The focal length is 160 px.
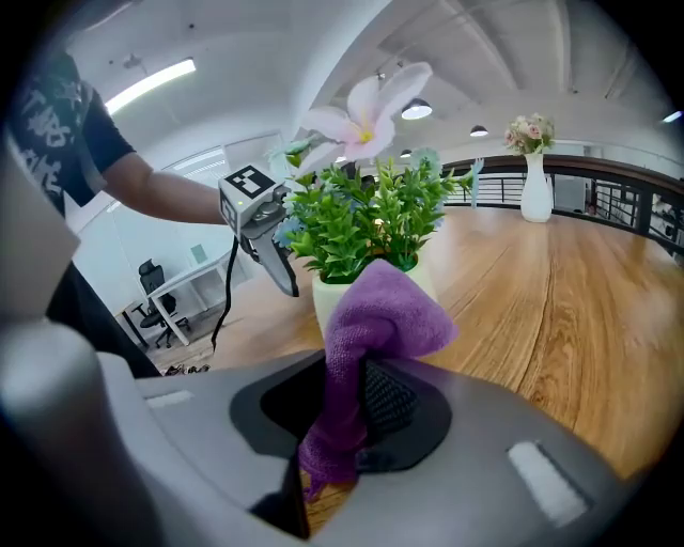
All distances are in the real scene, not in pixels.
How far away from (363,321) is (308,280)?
270 millimetres

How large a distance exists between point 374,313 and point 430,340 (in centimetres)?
4.2

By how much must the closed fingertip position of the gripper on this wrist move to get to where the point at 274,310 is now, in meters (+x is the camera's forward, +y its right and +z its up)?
(0.166, -0.118, -0.019)

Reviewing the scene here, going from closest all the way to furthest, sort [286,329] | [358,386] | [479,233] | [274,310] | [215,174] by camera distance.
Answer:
[358,386] < [286,329] < [274,310] < [479,233] < [215,174]

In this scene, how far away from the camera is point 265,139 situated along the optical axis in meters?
2.13

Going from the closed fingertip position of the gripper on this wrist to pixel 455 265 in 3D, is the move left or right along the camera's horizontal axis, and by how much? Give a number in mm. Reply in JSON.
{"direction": "right", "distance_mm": 199}

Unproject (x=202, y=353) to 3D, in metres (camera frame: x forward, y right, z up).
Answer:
(1.296, -1.525, -0.891)

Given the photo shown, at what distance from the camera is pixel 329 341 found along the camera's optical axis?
97 mm

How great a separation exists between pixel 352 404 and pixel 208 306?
3.24 m

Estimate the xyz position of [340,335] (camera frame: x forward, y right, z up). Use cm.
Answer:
(9.6, -0.2, -4.1)

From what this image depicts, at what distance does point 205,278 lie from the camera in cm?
216.9

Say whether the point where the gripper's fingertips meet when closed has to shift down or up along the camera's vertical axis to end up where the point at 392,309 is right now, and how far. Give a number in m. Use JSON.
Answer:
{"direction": "up", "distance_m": 0.029}

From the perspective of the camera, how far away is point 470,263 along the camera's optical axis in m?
0.24

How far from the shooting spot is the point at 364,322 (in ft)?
0.32

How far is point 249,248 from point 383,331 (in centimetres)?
19.9

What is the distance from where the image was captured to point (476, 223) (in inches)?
15.79

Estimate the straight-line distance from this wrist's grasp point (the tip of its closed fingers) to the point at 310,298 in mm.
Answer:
179

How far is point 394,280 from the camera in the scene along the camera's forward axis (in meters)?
0.10

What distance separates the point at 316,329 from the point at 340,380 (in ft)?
0.39

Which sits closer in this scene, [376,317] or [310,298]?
[376,317]

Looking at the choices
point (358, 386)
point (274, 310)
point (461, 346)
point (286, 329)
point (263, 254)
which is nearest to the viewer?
point (358, 386)

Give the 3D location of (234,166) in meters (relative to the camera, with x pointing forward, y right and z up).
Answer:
(2.104, -1.818, 1.742)

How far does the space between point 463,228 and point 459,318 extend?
1.210ft

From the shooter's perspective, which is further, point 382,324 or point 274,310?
point 274,310

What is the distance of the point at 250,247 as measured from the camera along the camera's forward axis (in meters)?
0.20

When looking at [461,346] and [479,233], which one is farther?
[479,233]

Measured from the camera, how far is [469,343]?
0.402ft
